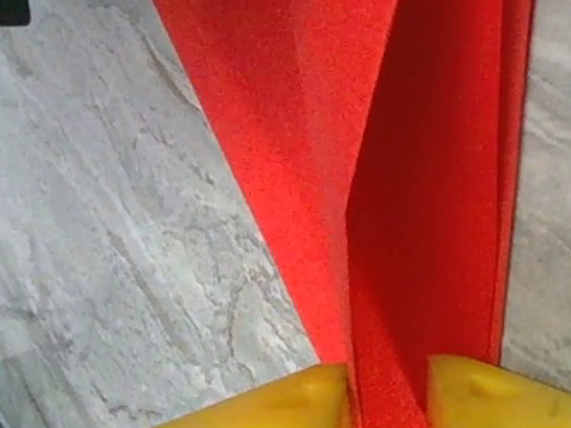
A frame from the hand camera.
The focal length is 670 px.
The distance of the folded paper at (429, 103) from the spot at pixel (224, 6) is about 0.05 m.
A straight line from the spot at pixel (217, 201) to the spot at pixel (398, 203) would be 0.05 m long.
The distance of the spot at pixel (215, 207) from the spot at pixel (546, 349) is about 0.08 m.
Between the folded paper at (429, 103) and the spot at pixel (217, 201), the nearer to the camera turns out to be the folded paper at (429, 103).
Weighing the spot at pixel (215, 207) against the spot at pixel (398, 203) for camera distance, the nearer is the spot at pixel (398, 203).
